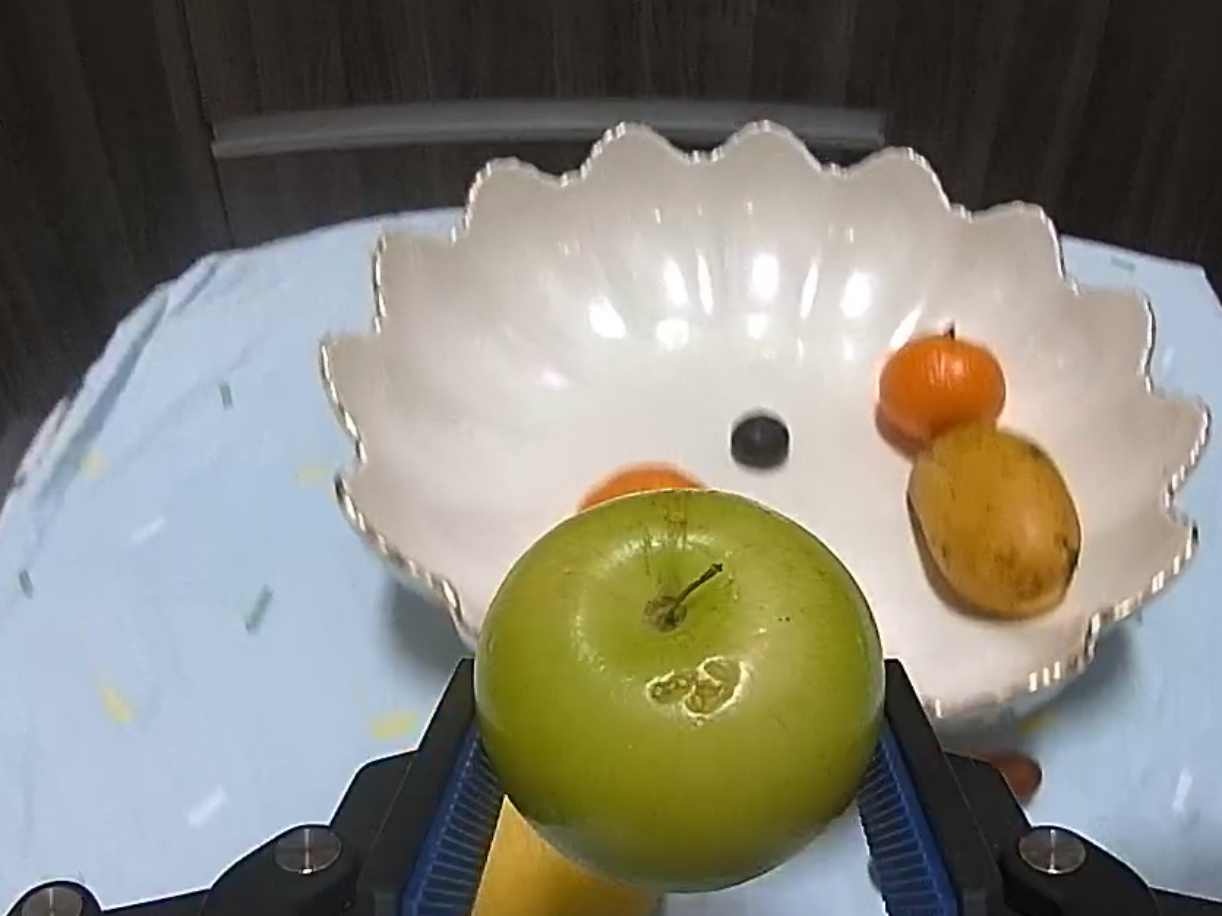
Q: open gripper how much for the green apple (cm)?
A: 4.4
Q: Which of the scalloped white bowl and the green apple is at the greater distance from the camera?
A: scalloped white bowl
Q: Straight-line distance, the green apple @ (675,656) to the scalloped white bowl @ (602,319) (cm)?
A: 28.5
